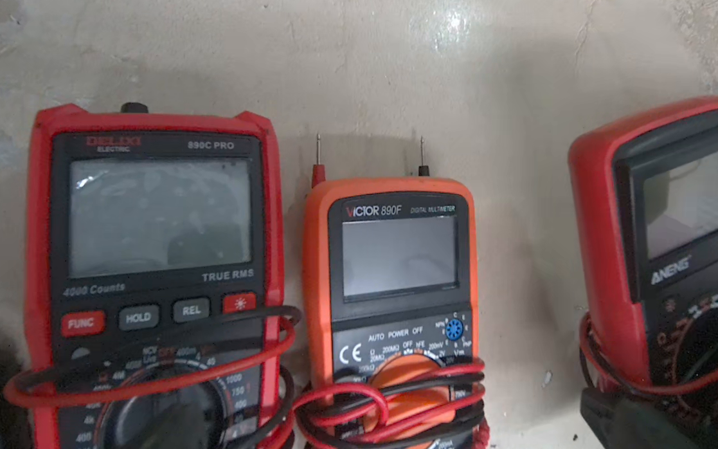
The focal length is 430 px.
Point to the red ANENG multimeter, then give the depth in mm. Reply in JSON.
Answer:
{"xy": [681, 234], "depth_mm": 172}

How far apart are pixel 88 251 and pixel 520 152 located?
8.69 inches

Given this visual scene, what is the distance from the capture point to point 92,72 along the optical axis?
7.65 inches

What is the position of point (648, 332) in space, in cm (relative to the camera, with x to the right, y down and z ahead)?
(12.5, 4.4, 17.7)

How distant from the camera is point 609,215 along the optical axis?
168mm

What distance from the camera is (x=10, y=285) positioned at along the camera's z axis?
18.9cm

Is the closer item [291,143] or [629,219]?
[629,219]

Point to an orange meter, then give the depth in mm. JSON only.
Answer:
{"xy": [393, 273], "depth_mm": 189}

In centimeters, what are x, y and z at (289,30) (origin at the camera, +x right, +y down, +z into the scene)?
(-3.4, -9.3, 21.7)

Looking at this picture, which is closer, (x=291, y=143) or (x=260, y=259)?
(x=260, y=259)

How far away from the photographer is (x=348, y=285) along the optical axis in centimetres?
18.4

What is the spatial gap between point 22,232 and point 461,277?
0.596 feet

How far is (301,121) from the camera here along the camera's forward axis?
0.22 meters

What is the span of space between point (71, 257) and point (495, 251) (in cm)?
20.1

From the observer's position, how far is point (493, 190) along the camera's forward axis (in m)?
0.25

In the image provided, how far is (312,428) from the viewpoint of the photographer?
185 mm

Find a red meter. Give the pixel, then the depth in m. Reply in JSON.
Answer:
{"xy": [152, 219], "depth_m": 0.159}

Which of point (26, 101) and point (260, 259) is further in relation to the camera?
point (26, 101)

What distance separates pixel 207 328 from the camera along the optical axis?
0.525 ft

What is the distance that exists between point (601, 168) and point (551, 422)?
0.17 meters
